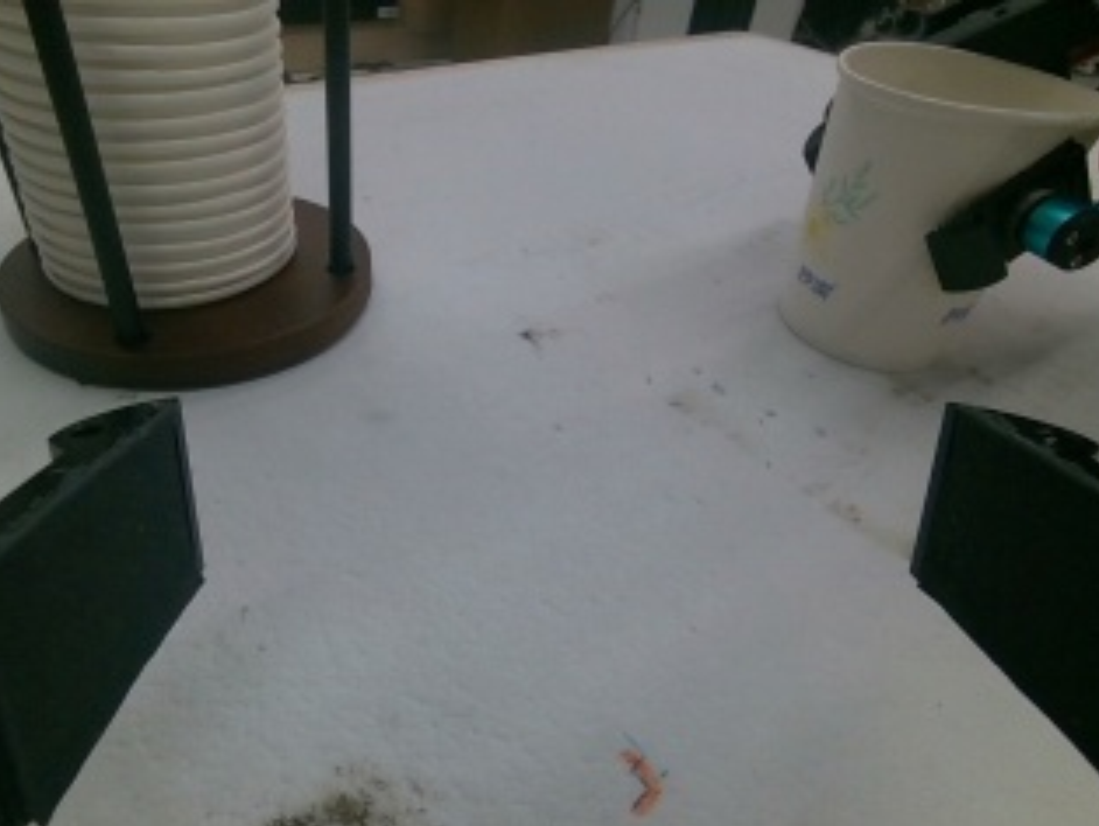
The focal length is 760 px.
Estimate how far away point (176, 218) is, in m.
0.19
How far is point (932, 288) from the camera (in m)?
0.22
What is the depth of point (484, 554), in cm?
16.4
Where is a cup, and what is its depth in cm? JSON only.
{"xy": [943, 120], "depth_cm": 18.6}
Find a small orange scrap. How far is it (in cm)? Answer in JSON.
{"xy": [638, 761], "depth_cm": 13.1}
